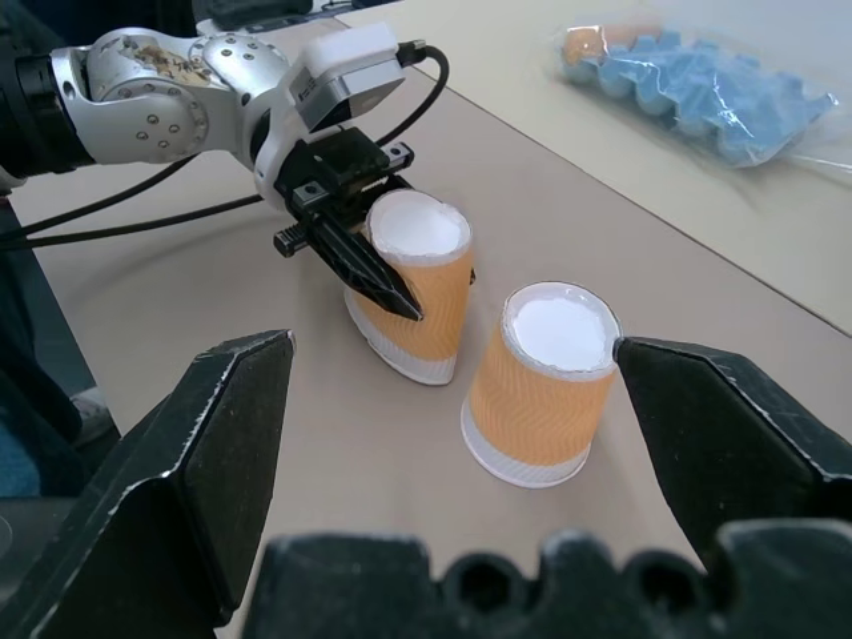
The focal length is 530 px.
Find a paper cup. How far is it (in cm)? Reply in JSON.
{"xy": [534, 405], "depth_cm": 22.9}
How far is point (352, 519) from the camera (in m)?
0.239
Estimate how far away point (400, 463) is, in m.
0.259
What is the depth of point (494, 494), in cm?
25.0
